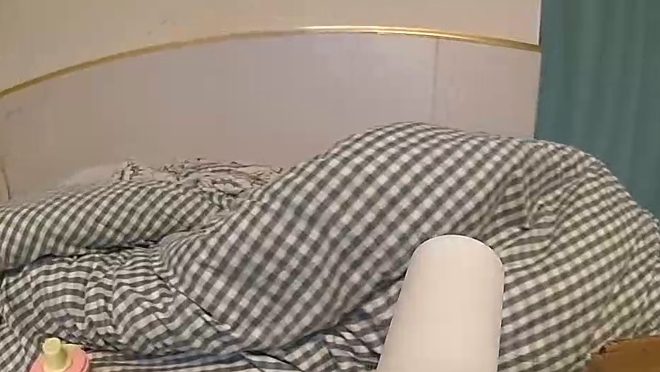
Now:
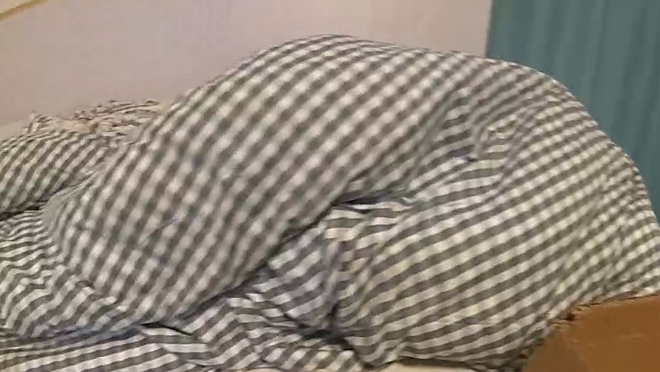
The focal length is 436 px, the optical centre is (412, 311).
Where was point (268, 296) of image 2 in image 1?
[358, 335]
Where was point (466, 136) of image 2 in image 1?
[521, 209]
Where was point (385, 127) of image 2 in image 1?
[458, 202]
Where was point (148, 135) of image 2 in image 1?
[268, 196]
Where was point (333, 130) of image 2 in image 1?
[419, 203]
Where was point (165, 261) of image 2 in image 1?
[276, 300]
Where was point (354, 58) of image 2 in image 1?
[433, 145]
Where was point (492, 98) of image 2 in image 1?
[541, 177]
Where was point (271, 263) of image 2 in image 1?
[364, 307]
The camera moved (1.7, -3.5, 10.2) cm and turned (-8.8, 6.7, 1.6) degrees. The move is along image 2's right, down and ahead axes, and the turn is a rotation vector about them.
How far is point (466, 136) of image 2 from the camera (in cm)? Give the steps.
Match in image 1: (521, 209)
Lens distortion: too large to triangulate
Depth ~ 44.3 cm
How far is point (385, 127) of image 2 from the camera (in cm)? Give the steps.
Match in image 1: (458, 202)
Lens distortion: too large to triangulate
Depth ~ 37.0 cm
